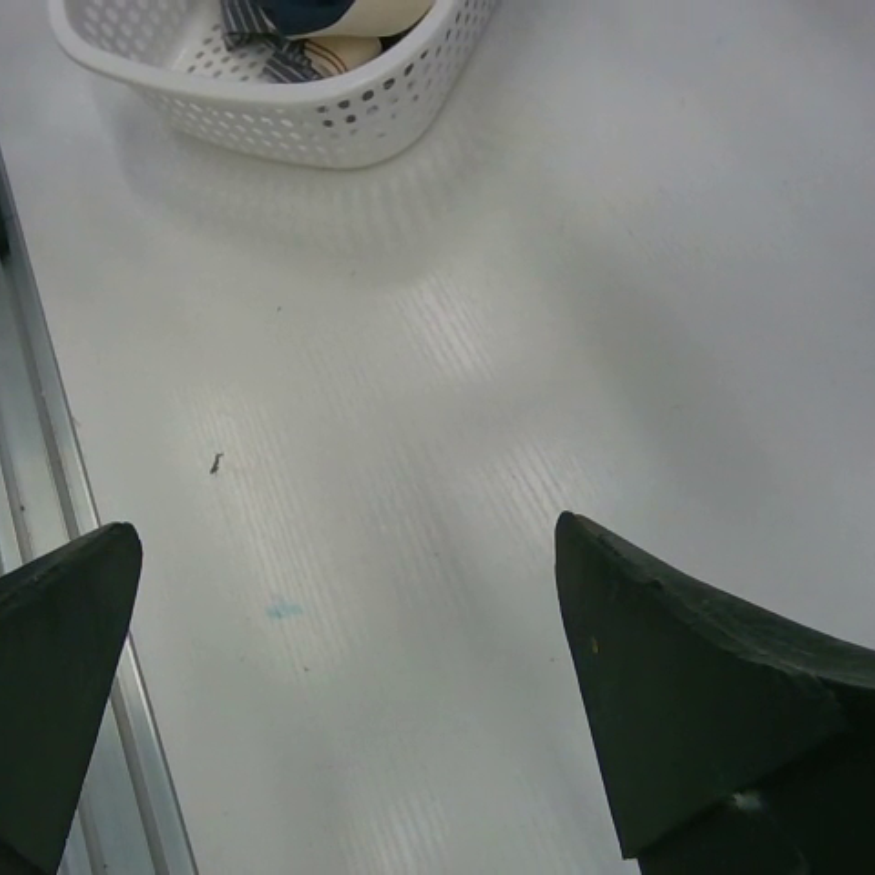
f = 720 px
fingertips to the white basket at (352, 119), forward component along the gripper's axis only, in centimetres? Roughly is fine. 27 centimetres
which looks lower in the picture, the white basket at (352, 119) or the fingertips the fingertips
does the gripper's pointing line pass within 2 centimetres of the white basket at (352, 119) no
